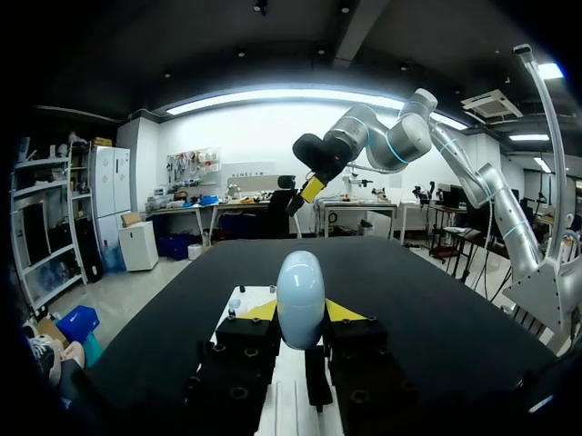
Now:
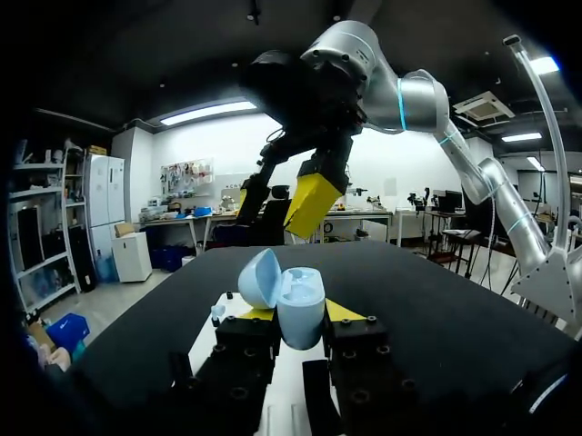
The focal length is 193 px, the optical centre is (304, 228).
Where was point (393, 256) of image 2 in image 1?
[393, 256]
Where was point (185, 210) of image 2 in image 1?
[192, 198]
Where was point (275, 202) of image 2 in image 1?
[281, 191]
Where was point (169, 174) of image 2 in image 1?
[175, 163]
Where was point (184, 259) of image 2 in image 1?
[190, 247]
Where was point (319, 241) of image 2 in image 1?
[324, 231]
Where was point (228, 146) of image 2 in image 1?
[235, 135]
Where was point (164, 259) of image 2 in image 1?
[170, 247]
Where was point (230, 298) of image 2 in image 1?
[243, 291]
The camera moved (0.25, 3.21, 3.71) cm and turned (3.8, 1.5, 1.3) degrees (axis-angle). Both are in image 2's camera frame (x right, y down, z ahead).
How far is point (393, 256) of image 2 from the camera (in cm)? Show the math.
Same point in image 1: (393, 256)
Lens distortion: too large to triangulate
Estimated depth ≈ 52.4 cm
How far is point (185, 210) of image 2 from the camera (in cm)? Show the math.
Same point in image 1: (192, 198)
Lens distortion: too large to triangulate
Estimated depth ≈ 286.6 cm
